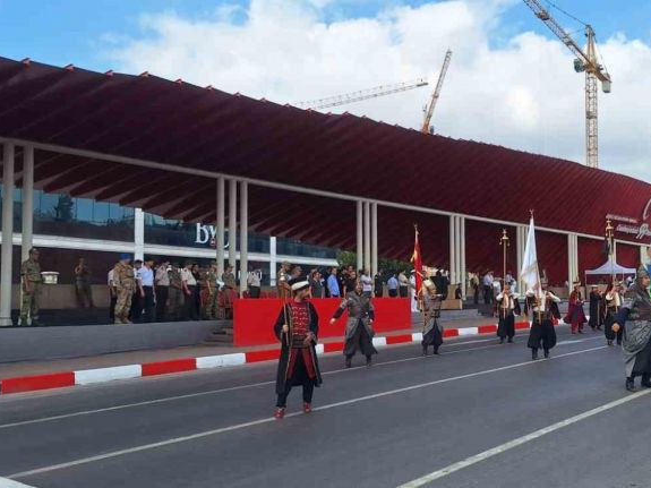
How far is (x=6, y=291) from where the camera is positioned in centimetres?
1753

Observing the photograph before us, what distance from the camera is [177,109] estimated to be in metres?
18.3

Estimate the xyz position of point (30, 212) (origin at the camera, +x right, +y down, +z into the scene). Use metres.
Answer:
(-7.15, -0.77, 18.60)

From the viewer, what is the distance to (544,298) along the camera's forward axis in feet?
51.3

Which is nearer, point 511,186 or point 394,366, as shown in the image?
point 394,366

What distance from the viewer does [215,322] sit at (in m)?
20.7

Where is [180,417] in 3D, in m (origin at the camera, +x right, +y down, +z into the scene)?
(-1.76, 2.10, 9.32)

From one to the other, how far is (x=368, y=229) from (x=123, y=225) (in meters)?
25.6

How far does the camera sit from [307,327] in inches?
372

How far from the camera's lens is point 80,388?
42.5 ft

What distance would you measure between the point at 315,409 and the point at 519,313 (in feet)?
67.8

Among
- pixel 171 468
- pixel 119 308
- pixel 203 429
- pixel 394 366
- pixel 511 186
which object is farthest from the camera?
pixel 511 186

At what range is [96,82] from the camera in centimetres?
1614

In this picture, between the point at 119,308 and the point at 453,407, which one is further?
the point at 119,308

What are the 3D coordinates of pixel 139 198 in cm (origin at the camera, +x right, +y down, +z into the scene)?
(-640, -156, 2651)

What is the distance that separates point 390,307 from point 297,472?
1836 cm

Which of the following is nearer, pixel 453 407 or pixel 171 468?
pixel 171 468

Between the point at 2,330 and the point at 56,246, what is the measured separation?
98.8 ft

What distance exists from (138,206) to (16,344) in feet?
40.6

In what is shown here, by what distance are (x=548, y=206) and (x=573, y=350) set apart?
21.0m

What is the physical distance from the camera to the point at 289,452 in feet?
23.5

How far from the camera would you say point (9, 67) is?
47.7 feet

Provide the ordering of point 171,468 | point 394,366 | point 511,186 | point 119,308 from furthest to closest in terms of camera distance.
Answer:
1. point 511,186
2. point 119,308
3. point 394,366
4. point 171,468
